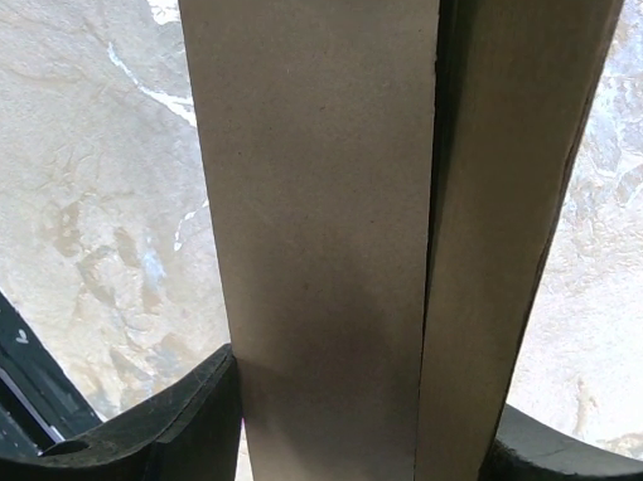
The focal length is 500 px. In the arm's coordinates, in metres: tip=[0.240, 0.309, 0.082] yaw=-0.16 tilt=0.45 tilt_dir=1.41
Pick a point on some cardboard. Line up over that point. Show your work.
Cardboard: at (313, 72)
Going straight down, the gripper lands at: (328, 350)
Error right in the picture ≈ -0.002 m
Error up in the picture ≈ 0.077 m
Picture right, in the arm's axes = (cos(yaw), sin(yaw)) = (cos(-0.16), sin(-0.16)) = (0.987, -0.159)
Picture up, in the arm's axes = (-sin(yaw), cos(yaw)) = (0.159, 0.987)
Move = error right * picture right + error up * picture up = -0.002 * (0.987, -0.159) + 0.077 * (0.159, 0.987) = (0.010, 0.076) m
New position = tip + move = (0.240, 0.309) + (0.010, 0.076) = (0.250, 0.385) m
Distance to move = sqrt(0.010^2 + 0.076^2) = 0.077 m
Lined up already (within 0.02 m)? 0.077 >= 0.02, so no
